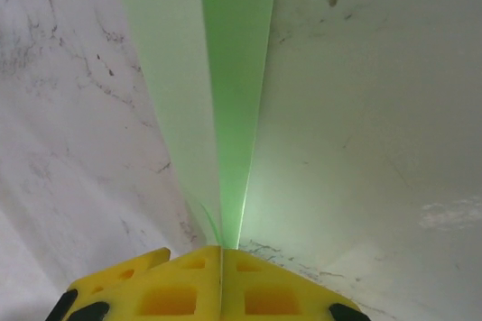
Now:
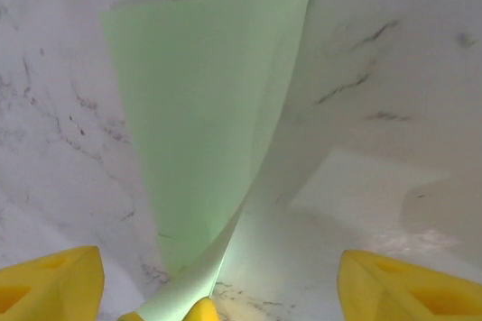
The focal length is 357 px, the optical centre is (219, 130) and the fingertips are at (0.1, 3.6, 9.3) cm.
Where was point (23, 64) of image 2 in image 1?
out of view
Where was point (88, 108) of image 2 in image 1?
[114, 43]
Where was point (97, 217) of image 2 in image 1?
[133, 170]
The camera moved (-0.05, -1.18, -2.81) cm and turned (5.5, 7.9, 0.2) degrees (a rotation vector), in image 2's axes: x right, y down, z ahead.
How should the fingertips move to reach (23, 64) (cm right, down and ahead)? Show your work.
In image 1: out of view, so can't triangulate
Depth ~ 19.2 cm
Right of the camera = (x - centre x) * depth / focal length = (23 - 219) * 19.2 / 357 = -10.5 cm
Down from the camera = (y - centre y) * depth / focal length = (64 - 130) * 19.2 / 357 = -3.5 cm
From the fingertips = (right, down, depth) - fingertips = (-10.5, -3.5, 19.2) - (0.1, 3.6, 9.3) = (-10.6, -7.1, 9.9) cm
Would closing now pinch that exact spot? no
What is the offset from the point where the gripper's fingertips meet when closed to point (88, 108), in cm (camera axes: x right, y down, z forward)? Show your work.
In image 1: (114, 43)
Lens distortion: small
With the camera's turn undone = (114, 43) rotated by (-5.5, -7.9, -0.2) degrees = (60, 76)
Shift in y = 76 - 108 = -32 px
Pixels from centre = 76 - 130 = -54 px
Depth = (focal length * move down - pixels from centre * move ahead) / shift = (357 * (-1.18) - (-54) * (-2.81)) / (-32) = (-421.26 - 151.74) / (-32) = -573 / (-32) = 17.9 cm
Right of the camera = (x - centre x) * depth / focal length = (88 - 219) * 17.9 / 357 = -6.6 cm
Down from the camera = (y - centre y) * depth / focal length = (108 - 130) * 17.9 / 357 = -1.1 cm
From the fingertips = (right, down, depth) - fingertips = (-6.6, -1.1, 17.9) - (0.1, 3.6, 9.3) = (-6.7, -4.7, 8.6) cm
Would closing now pinch that exact spot? no
